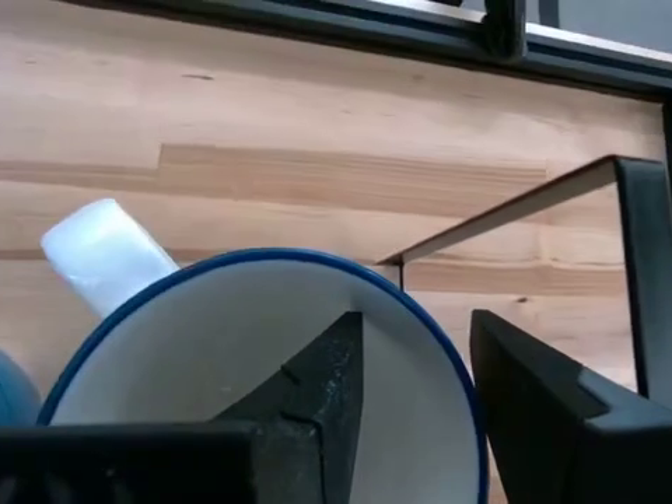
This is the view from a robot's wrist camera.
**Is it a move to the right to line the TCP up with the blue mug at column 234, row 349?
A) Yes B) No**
B

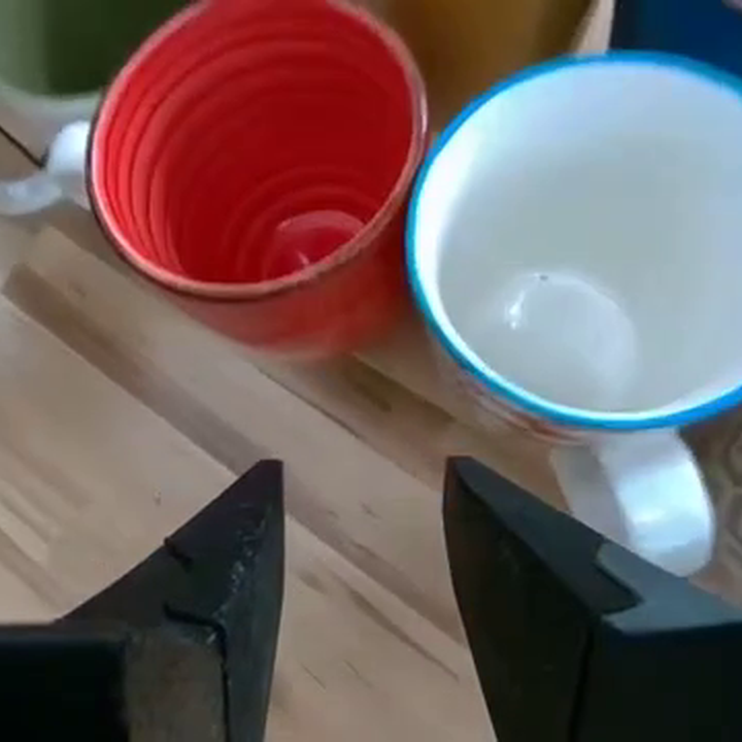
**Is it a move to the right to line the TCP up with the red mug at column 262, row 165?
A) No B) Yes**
A

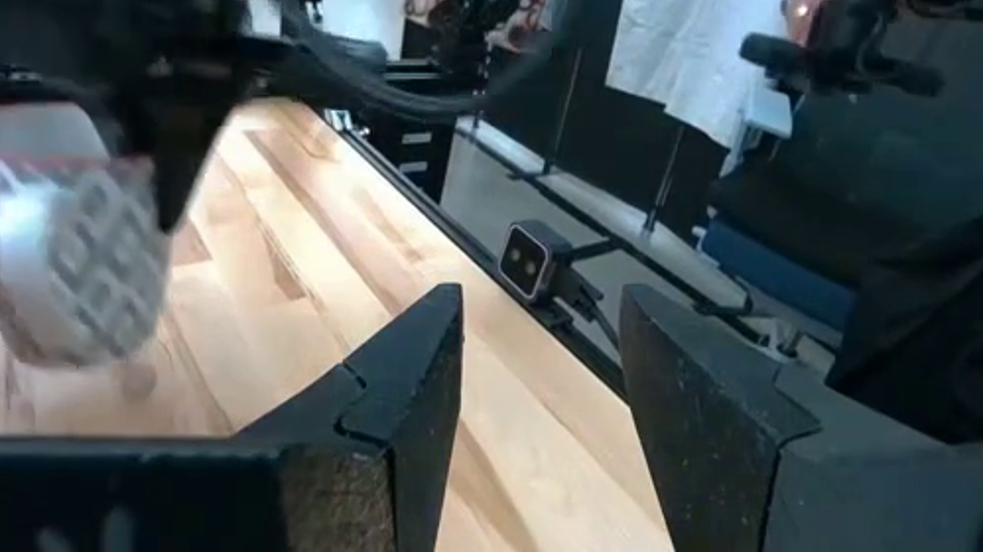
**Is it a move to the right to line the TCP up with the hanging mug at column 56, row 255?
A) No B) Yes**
A

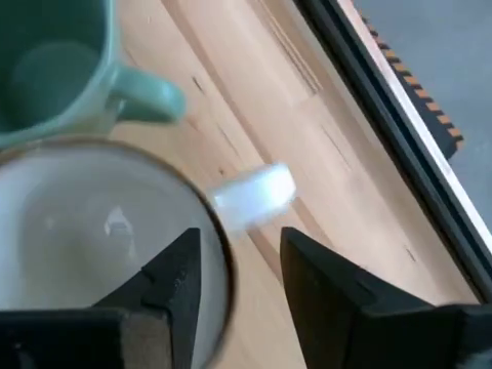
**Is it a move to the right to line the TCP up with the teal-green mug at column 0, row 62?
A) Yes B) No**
B

